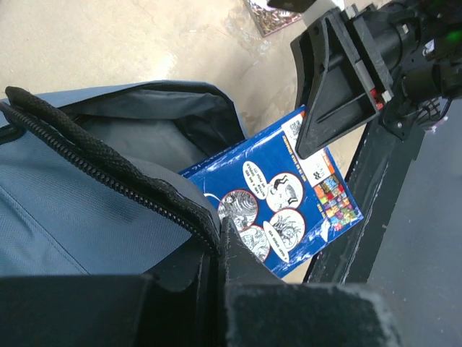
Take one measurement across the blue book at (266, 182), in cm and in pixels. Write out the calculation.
Actual size ≈ 12.1 cm
Edge pixels: (243, 142), (309, 256)
Size in pixels = √((309 - 243)² + (256 - 142)²) = 132 px
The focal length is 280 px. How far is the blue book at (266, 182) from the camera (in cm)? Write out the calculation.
Depth = focal length · actual size / size in pixels = 280 · 12.1 / 132 = 25.7 cm
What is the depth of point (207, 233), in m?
0.110
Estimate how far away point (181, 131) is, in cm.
33.9
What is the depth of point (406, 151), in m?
0.523
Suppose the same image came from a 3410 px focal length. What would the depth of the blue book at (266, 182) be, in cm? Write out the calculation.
Depth = focal length · actual size / size in pixels = 3410 · 12.1 / 132 = 312.6 cm
